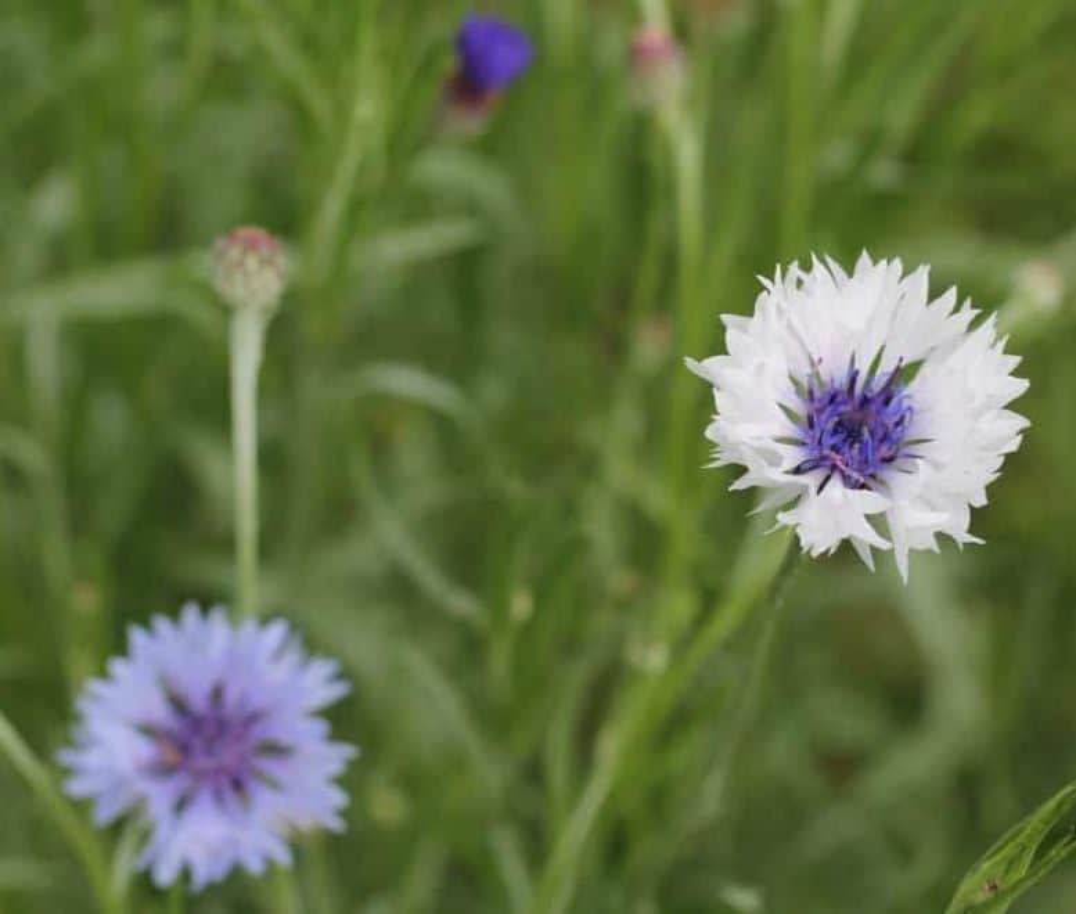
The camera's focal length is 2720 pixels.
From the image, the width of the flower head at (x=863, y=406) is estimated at 3.6 cm.
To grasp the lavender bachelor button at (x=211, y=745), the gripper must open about 3.8 cm.
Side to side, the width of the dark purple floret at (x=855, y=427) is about 1.7 cm.
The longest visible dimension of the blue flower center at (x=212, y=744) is 1.9 cm.
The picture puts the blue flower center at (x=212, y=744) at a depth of 37.0 cm.
